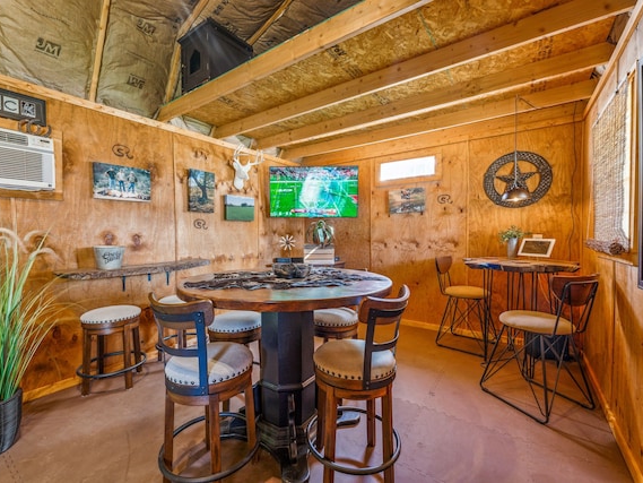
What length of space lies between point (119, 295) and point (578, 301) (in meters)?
3.68

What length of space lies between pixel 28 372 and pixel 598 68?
206 inches

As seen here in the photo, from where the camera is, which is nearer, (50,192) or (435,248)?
(50,192)

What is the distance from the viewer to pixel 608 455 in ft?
5.66

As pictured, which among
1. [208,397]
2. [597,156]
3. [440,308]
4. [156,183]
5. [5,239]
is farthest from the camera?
[440,308]

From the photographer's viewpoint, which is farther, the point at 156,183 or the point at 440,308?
the point at 440,308

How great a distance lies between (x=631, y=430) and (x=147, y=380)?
3296mm

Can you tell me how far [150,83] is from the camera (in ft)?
9.54

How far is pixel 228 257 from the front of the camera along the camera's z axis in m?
3.78

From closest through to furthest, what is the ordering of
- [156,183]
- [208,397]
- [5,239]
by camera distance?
[208,397], [5,239], [156,183]

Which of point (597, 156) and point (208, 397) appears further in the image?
point (597, 156)

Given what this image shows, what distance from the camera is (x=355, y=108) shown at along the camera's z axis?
11.4ft

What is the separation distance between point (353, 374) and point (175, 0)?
3.40 m

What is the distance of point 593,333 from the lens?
2.63 metres

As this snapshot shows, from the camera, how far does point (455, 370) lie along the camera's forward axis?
2.73 meters

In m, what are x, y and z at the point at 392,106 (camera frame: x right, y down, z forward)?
(0.78, -1.49, 3.28)

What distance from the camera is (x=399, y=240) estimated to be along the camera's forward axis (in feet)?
13.7

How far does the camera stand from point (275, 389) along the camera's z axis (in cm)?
168

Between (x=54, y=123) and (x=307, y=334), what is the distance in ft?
8.64

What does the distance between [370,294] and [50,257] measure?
2587 millimetres

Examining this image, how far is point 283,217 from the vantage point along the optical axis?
4.48 metres

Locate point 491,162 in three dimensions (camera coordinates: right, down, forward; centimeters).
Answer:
(198, -93, 353)

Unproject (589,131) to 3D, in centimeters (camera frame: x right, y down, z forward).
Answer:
(249, -103, 285)
